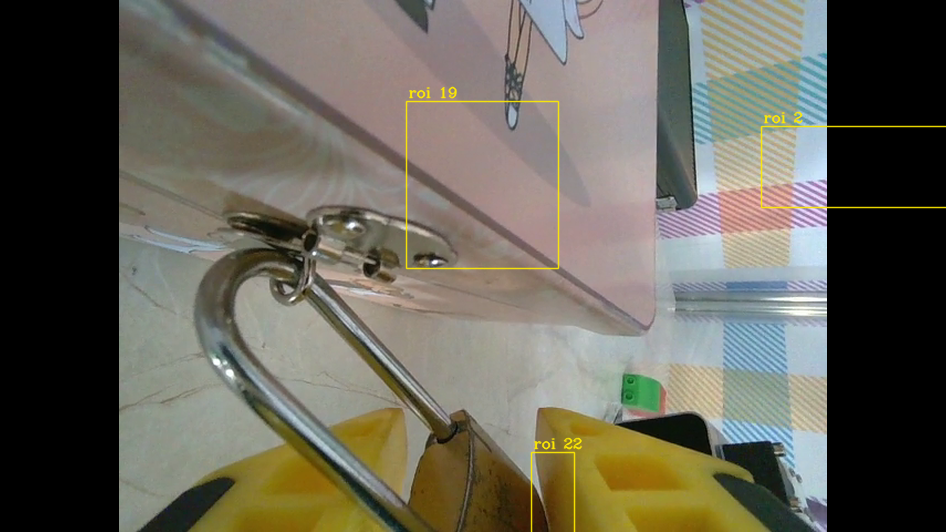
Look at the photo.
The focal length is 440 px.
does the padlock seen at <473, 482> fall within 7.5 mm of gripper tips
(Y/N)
N
